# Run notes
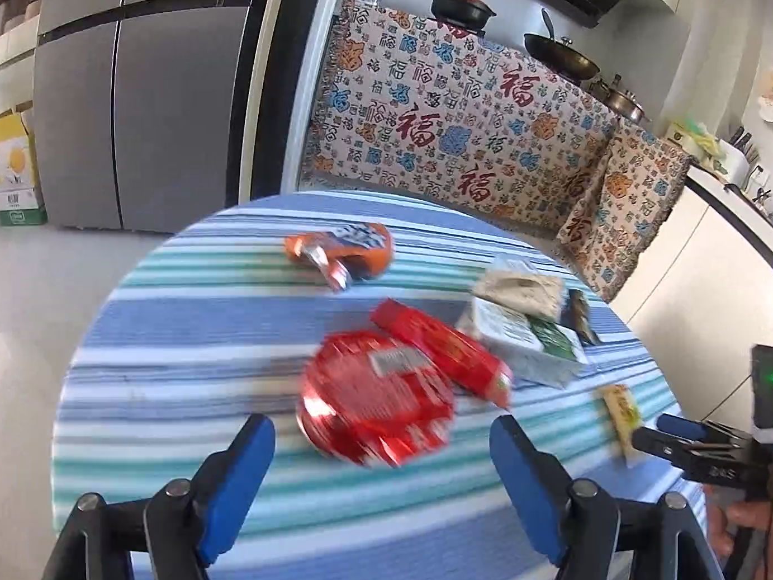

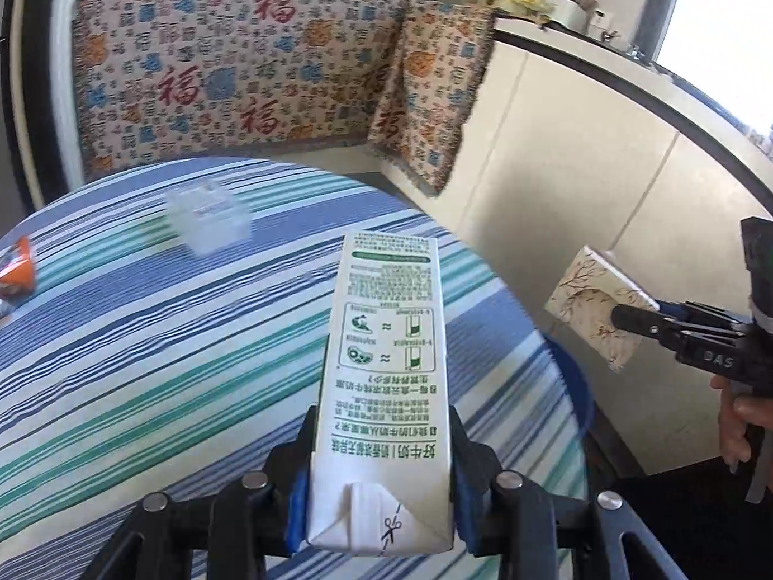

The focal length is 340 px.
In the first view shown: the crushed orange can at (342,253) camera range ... 10 inches.
